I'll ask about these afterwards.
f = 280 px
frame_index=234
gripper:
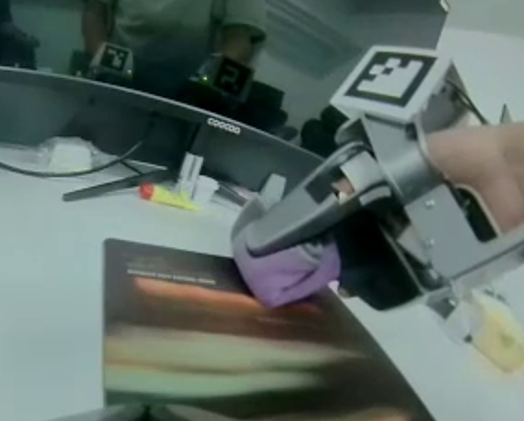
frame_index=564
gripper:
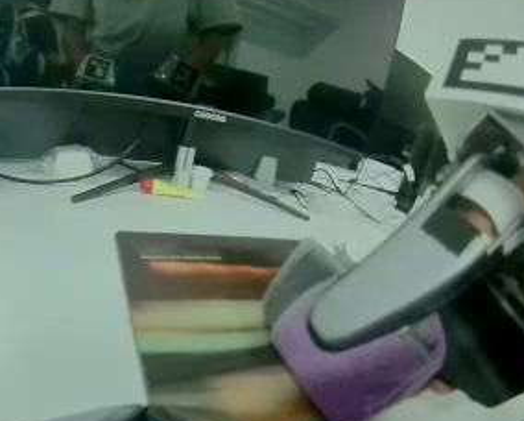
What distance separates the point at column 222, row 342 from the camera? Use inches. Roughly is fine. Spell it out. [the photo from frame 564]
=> Six inches.
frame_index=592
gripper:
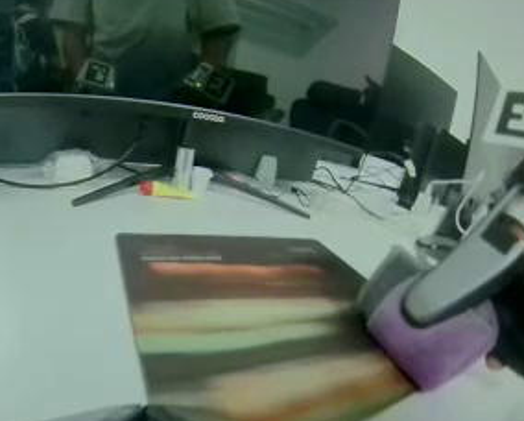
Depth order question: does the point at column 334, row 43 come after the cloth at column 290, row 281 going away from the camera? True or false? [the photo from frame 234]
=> True.
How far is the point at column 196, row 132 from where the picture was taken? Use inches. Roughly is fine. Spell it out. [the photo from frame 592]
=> Nineteen inches.
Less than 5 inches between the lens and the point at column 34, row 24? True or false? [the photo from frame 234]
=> False.
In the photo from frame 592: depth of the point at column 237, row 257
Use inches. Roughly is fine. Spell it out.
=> Ten inches.
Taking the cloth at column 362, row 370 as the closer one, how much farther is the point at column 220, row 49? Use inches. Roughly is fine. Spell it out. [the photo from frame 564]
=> Nine inches.
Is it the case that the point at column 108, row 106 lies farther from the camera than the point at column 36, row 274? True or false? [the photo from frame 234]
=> True.
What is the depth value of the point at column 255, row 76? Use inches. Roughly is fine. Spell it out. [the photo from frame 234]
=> Fourteen inches.
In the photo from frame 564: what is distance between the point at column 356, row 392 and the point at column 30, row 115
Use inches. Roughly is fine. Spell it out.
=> Nineteen inches.
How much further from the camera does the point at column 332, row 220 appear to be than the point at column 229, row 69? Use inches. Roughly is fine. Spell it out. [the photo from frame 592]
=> Four inches.
